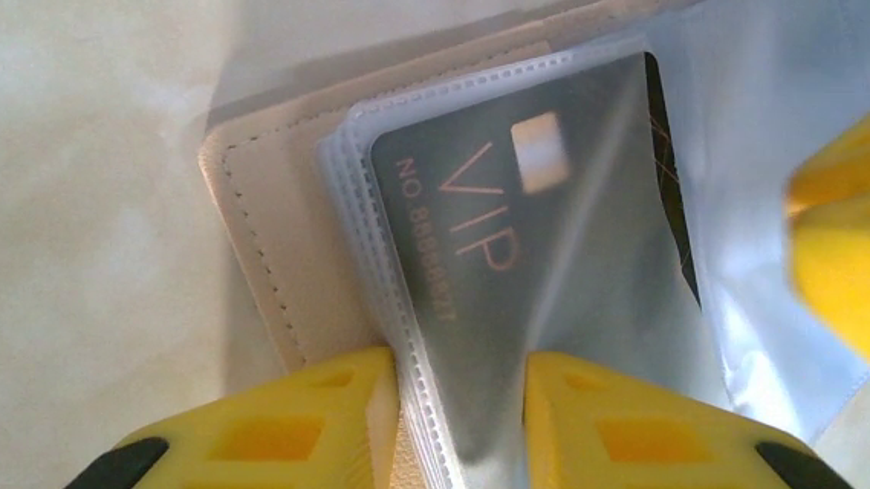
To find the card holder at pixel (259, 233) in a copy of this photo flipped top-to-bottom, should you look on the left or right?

left

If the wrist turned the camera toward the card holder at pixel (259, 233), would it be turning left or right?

left

